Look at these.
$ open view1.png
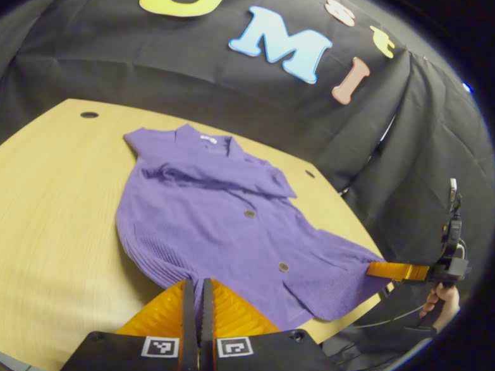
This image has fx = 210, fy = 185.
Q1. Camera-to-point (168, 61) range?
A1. Roughly 58.1 centimeters

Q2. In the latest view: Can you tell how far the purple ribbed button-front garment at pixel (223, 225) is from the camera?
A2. Roughly 34.2 centimeters

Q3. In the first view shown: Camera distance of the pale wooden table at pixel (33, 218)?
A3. Roughly 16.1 centimeters

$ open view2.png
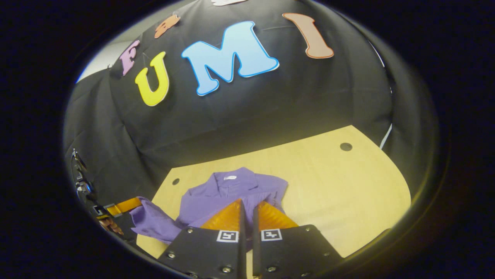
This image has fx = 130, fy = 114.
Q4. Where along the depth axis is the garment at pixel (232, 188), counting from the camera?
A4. Roughly 43.1 centimeters

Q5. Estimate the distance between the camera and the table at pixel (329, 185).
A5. Roughly 29.2 centimeters

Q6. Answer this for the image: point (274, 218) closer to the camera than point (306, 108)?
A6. Yes

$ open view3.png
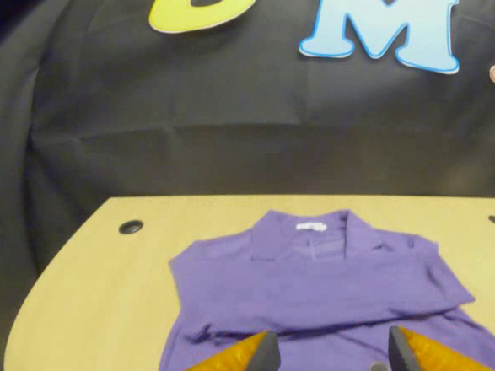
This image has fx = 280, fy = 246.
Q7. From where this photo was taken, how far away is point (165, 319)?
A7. Roughly 31.8 centimeters

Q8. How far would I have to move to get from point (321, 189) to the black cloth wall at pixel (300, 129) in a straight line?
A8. Roughly 18.7 centimeters

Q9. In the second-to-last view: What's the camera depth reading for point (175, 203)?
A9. Roughly 42.6 centimeters

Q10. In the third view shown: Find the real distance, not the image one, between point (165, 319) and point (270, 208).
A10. Roughly 39.0 centimeters

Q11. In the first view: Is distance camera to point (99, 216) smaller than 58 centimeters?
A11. Yes

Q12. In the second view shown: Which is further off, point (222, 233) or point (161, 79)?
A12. Point (161, 79)

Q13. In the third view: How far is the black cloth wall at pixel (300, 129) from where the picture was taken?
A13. Roughly 63.4 centimeters

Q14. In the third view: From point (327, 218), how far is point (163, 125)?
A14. Roughly 50.8 centimeters

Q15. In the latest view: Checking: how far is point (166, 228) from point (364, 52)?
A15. Roughly 63.2 centimeters

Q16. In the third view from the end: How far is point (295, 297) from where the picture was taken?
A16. Roughly 28.1 centimeters

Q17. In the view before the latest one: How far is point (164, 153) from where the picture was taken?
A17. Roughly 68.9 centimeters

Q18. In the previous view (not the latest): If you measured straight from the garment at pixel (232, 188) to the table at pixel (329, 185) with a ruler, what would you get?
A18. Roughly 33.4 centimeters

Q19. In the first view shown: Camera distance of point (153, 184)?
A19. Roughly 34.3 centimeters

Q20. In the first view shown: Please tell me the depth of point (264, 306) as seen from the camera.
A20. Roughly 23.8 centimeters

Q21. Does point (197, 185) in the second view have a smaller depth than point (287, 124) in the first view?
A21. Yes

